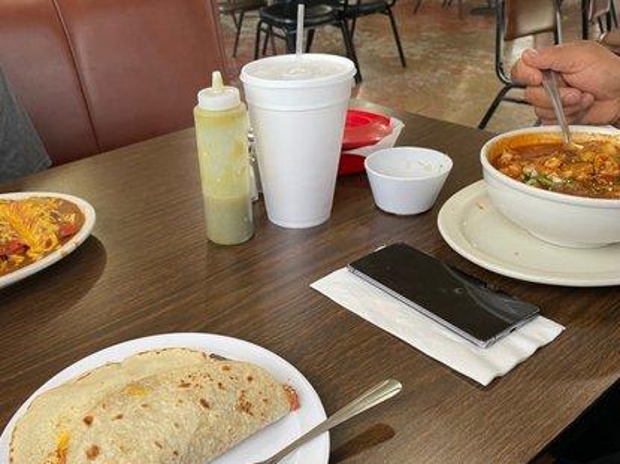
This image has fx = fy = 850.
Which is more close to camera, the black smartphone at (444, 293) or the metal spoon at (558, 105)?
The black smartphone.
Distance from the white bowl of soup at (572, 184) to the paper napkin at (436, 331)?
196 millimeters.
